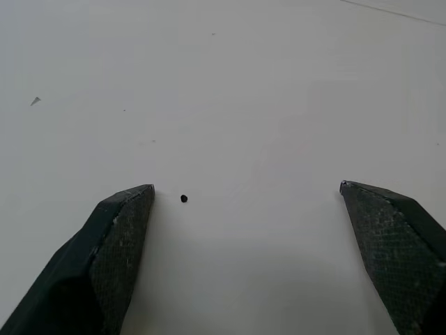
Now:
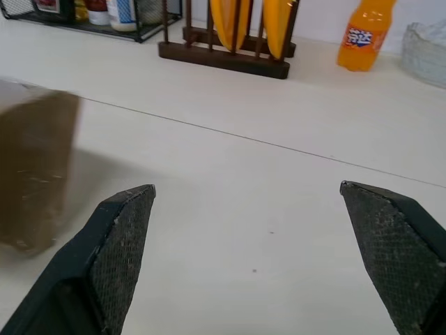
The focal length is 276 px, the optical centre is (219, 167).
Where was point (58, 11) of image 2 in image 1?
out of view
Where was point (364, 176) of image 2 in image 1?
out of view
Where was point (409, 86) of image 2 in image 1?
out of view
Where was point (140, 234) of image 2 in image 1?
on the gripper
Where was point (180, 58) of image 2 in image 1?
out of view
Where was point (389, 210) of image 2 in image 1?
on the gripper
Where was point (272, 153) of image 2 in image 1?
[438, 31]
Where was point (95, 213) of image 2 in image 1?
on the gripper
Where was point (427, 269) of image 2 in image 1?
on the gripper
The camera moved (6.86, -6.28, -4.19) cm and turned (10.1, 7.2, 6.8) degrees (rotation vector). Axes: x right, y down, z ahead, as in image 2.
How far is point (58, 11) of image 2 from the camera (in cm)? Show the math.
Same point in image 1: out of view, so can't triangulate
Depth ≈ 51.2 cm
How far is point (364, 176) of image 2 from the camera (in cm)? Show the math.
Same point in image 1: out of view, so can't triangulate
Depth ≈ 25.3 cm
